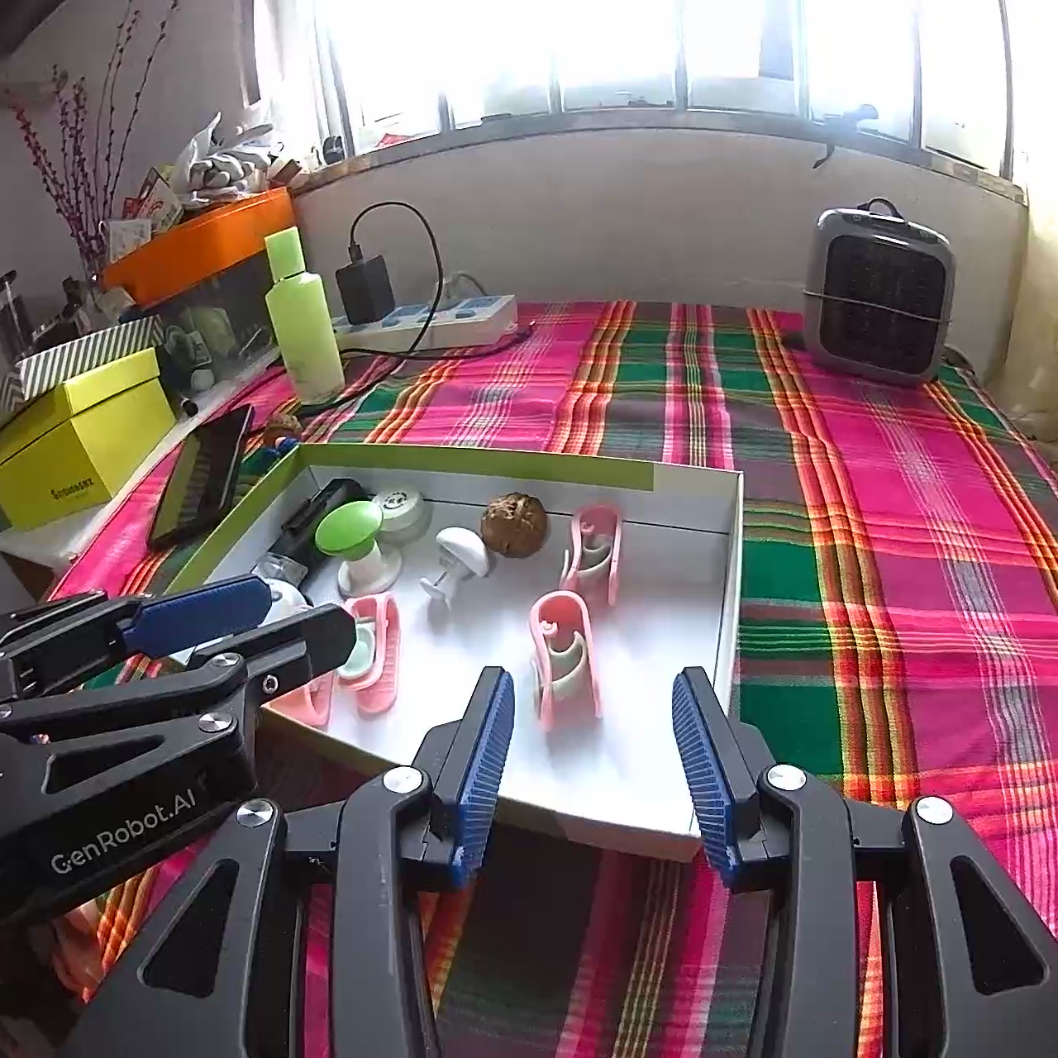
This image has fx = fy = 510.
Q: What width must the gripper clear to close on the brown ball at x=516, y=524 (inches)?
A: 1 inch
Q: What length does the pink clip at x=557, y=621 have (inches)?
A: Approximately 2 inches.
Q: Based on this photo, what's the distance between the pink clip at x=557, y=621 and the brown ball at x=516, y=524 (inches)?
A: Approximately 2 inches.
